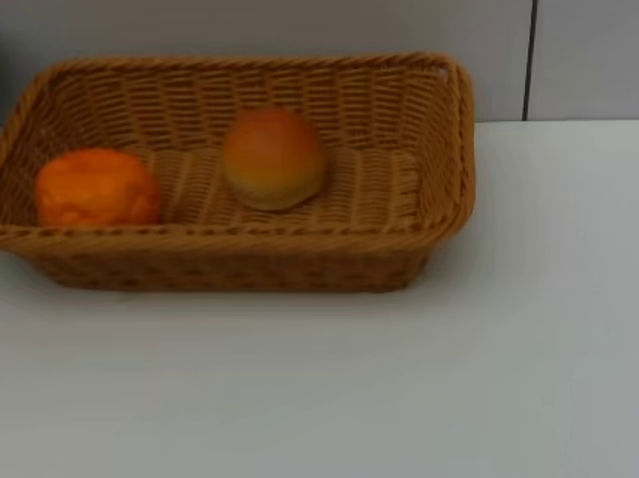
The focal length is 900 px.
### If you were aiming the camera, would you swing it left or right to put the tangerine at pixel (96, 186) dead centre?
left

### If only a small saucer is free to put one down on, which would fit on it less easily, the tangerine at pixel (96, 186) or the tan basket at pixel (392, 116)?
the tan basket

